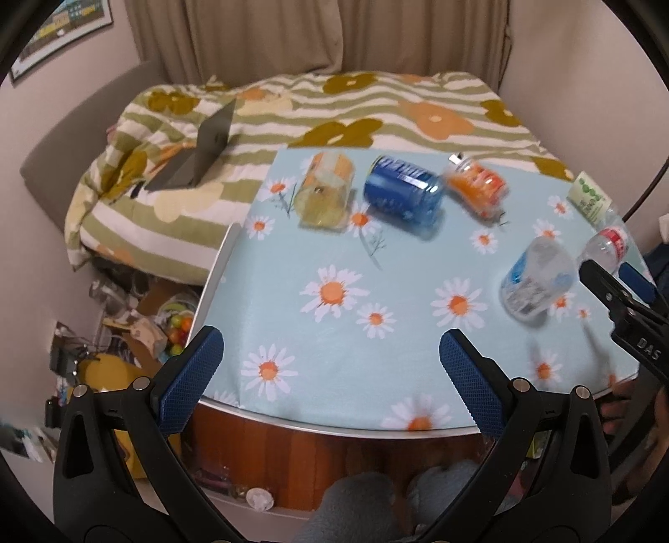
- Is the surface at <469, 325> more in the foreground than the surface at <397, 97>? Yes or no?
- Yes
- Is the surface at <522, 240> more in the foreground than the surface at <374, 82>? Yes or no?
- Yes
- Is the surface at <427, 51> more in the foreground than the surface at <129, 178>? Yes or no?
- No
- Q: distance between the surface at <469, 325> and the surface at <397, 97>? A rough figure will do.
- They're about 0.92 m apart.
